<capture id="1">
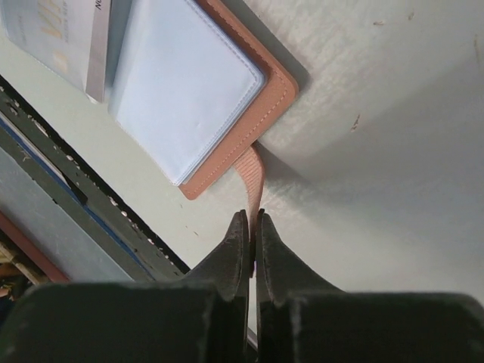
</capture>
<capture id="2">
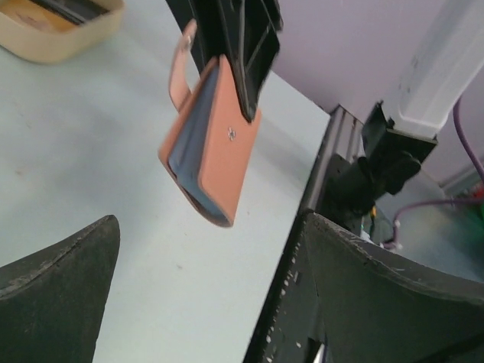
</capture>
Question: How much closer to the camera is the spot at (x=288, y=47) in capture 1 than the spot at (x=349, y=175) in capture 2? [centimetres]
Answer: 35.2 centimeters

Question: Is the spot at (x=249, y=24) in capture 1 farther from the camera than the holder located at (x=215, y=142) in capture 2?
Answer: no

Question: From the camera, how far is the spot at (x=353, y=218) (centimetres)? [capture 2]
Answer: 47.5 centimeters

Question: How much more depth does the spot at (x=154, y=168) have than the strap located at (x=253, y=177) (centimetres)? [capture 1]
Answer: 6.1 centimeters

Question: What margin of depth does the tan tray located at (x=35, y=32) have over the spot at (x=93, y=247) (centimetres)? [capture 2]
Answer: 20.5 centimeters

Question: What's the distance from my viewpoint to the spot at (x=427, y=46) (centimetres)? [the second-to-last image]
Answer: 8.9 centimeters

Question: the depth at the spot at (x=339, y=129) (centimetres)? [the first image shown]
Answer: 12.1 centimeters

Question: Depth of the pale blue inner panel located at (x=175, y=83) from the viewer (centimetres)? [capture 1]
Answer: 14.0 centimeters

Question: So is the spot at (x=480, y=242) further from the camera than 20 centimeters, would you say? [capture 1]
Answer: no

